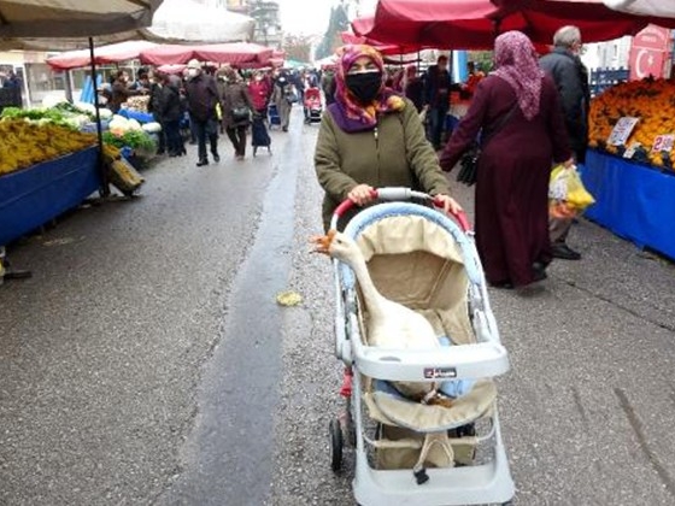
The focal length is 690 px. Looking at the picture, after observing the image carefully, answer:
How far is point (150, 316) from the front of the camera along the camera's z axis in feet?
18.3

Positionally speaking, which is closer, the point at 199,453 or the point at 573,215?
the point at 199,453

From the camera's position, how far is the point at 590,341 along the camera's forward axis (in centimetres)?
476

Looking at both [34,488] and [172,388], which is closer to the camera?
[34,488]

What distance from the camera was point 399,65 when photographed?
24058 mm

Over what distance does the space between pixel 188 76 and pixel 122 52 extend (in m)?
3.12

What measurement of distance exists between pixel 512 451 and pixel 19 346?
139 inches

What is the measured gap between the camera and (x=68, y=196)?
951cm

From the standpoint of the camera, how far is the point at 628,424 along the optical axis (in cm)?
369

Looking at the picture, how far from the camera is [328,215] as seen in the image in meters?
4.04

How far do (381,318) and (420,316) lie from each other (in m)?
0.20

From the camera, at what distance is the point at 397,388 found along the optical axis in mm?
2626

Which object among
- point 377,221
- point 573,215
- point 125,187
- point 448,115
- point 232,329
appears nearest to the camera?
point 377,221

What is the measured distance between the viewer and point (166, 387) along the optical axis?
4335 mm

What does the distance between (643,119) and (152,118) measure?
465 inches

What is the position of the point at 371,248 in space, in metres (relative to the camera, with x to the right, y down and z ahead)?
(0.15, -0.02, 3.11)

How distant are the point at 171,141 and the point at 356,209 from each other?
44.6ft

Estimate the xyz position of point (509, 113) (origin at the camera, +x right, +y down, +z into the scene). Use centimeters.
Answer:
(136, -110, 545)

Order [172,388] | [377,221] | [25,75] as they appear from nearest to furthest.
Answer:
[377,221], [172,388], [25,75]

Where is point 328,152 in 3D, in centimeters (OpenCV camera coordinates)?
(-5, -54, 372)

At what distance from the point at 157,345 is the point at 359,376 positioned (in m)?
2.69

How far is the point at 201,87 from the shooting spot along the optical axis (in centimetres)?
1444

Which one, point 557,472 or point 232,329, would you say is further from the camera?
point 232,329
